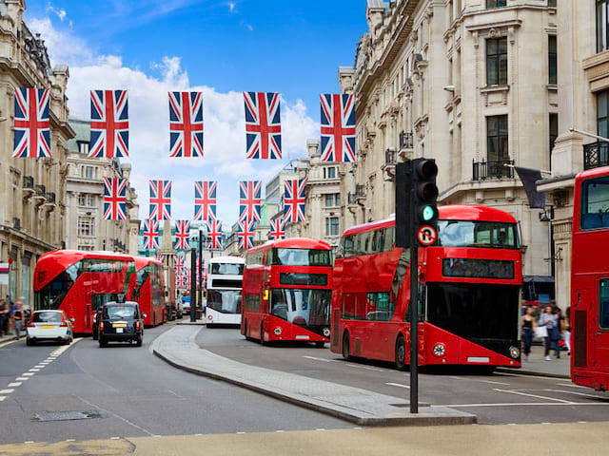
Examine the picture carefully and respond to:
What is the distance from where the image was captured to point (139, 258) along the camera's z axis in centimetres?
5825

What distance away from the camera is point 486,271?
25406 mm

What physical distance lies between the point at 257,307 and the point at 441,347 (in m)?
19.0

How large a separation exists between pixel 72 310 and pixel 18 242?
968 inches

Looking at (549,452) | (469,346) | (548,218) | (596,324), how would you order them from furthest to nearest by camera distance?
(548,218) > (469,346) > (596,324) > (549,452)

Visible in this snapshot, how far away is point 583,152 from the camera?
33250 mm

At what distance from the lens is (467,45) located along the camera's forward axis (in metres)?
45.6

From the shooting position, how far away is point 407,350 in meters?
26.6

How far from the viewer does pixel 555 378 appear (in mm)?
25188

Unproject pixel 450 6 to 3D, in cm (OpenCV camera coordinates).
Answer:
(702, -1068, 5019)

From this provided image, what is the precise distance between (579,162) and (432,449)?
78.7ft

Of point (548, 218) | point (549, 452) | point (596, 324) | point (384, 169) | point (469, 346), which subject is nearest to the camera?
point (549, 452)

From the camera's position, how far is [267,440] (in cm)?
1205

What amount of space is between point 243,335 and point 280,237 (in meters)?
27.3

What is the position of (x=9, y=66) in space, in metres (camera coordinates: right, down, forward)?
(-19.31, -10.64, 68.44)

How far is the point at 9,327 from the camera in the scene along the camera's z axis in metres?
52.4

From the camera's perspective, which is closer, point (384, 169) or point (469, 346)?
point (469, 346)

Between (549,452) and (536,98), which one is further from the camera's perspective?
(536,98)

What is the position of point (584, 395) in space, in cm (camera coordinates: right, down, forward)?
(521, 312, 1941)

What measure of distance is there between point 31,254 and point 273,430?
2665 inches

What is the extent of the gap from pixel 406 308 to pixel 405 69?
37.1 m

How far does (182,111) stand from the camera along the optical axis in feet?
116

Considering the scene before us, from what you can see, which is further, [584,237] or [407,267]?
[407,267]
